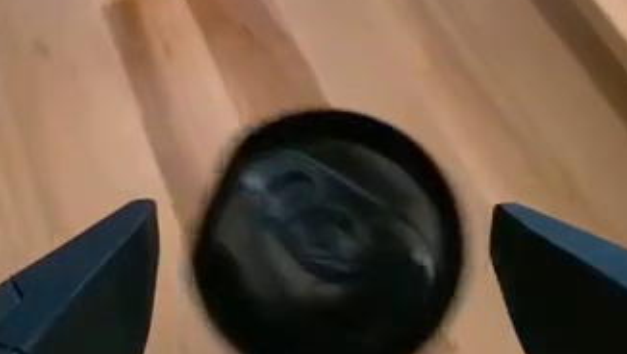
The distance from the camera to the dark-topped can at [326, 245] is 4.7 inches.
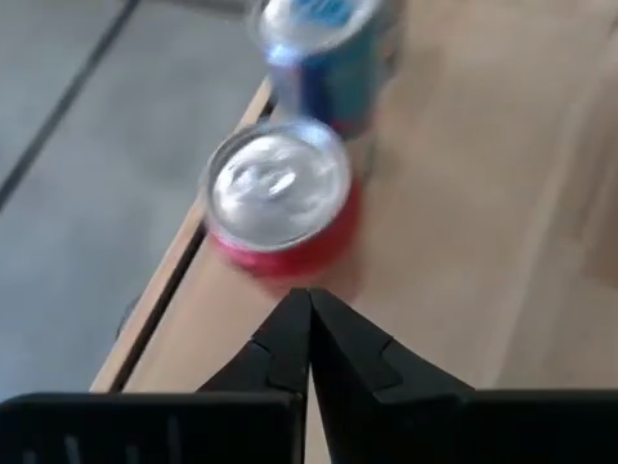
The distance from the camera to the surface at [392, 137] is 11.1 inches.
